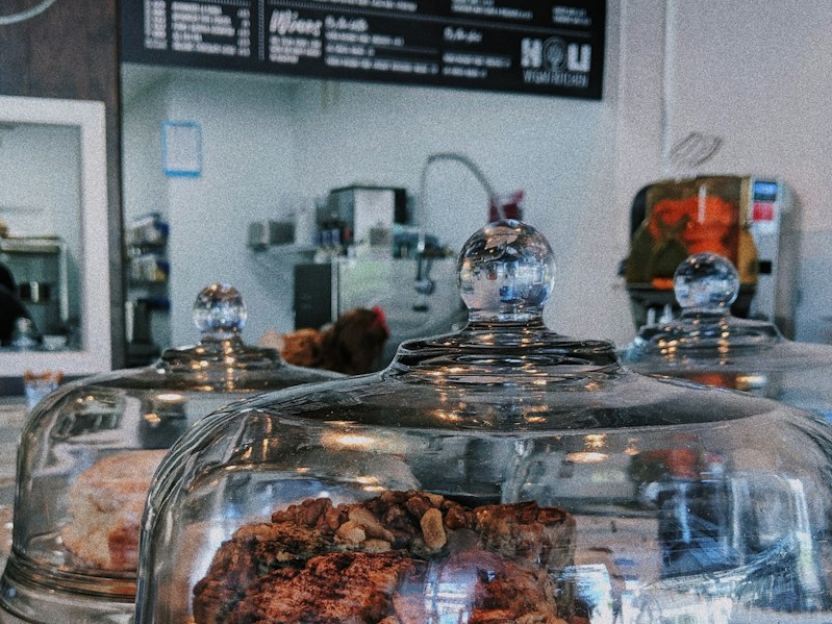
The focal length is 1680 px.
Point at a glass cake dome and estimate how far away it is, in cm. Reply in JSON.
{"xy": [119, 467], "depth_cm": 99.0}
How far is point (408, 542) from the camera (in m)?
0.76
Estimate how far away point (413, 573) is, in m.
0.75
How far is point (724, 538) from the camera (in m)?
0.77
